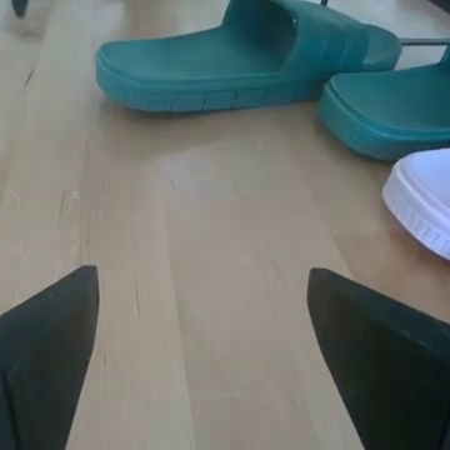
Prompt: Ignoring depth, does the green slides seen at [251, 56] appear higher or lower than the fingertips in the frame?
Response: Higher.

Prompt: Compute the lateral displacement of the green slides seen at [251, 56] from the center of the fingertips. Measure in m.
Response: 0.053 m right.

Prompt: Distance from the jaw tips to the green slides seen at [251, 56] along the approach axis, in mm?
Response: 247 mm.

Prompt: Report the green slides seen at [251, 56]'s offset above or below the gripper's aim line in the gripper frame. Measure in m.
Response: 0.068 m up.

